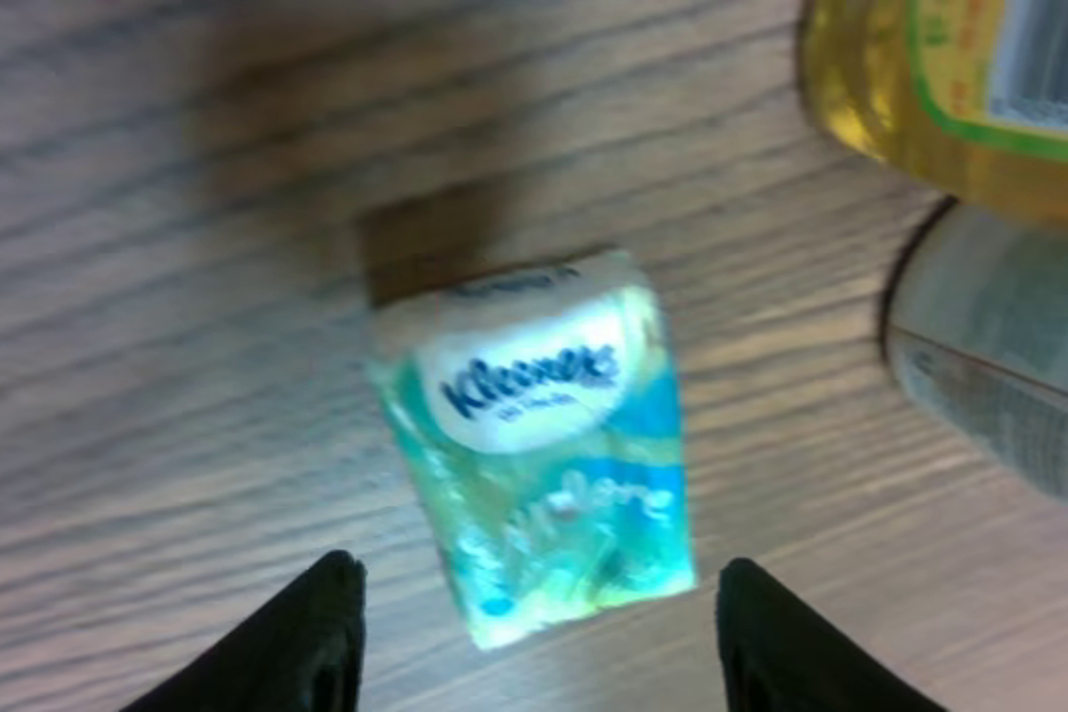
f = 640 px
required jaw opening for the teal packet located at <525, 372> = 5.0 centimetres.
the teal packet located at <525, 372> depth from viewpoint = 10.8 centimetres.
